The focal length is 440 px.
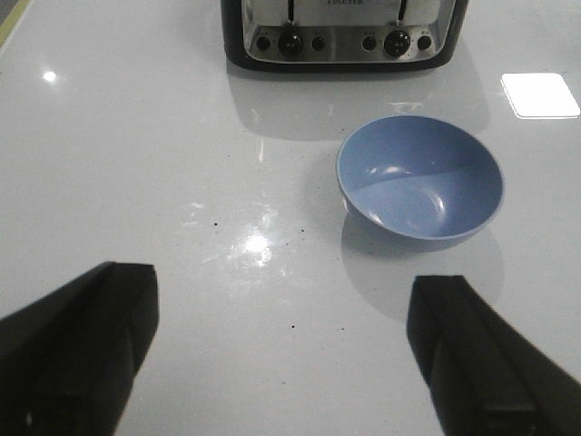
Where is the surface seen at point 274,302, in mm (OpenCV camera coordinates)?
(-13, 84, 357)

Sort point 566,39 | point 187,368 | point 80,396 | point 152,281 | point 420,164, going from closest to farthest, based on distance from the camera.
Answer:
point 80,396 < point 152,281 < point 187,368 < point 420,164 < point 566,39

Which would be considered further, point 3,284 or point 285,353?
point 3,284

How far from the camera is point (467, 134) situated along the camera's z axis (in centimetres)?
39.2

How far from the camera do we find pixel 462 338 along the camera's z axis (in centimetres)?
8.5

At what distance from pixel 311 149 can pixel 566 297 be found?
0.848ft

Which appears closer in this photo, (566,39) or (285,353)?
(285,353)

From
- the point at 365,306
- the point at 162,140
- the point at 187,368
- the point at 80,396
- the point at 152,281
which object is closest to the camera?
the point at 80,396

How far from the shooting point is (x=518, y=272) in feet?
1.228

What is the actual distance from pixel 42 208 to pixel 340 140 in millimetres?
296

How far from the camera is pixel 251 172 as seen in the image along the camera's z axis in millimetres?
441

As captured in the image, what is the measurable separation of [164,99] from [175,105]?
0.69 inches

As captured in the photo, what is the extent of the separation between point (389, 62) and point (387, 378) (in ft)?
1.102

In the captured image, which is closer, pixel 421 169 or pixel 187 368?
pixel 187 368

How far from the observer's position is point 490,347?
8.2cm

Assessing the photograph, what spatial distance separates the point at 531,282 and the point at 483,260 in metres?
0.040

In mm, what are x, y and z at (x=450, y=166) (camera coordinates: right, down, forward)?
(146, -29, 411)

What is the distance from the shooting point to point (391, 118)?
0.406 metres

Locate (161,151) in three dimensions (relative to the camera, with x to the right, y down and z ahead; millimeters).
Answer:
(-134, -48, 459)

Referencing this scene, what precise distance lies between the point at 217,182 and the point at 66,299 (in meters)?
0.348

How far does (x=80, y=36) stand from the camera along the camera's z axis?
0.582 meters

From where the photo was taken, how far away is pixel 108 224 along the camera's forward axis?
403mm

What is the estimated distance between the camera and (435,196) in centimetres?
41.4
